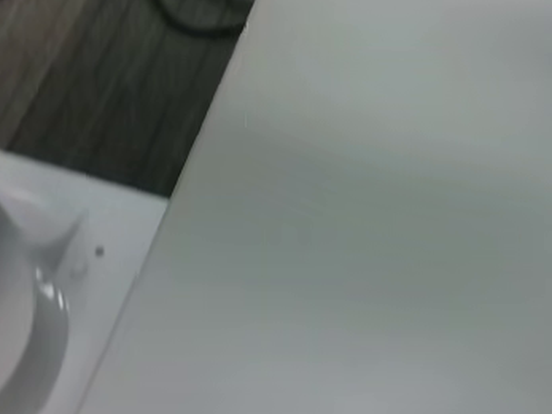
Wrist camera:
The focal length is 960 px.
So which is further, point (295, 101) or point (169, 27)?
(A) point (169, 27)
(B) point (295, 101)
A

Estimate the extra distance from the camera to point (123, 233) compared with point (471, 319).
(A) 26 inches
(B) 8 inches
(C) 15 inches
A

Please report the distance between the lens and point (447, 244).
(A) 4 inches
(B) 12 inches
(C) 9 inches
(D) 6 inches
B

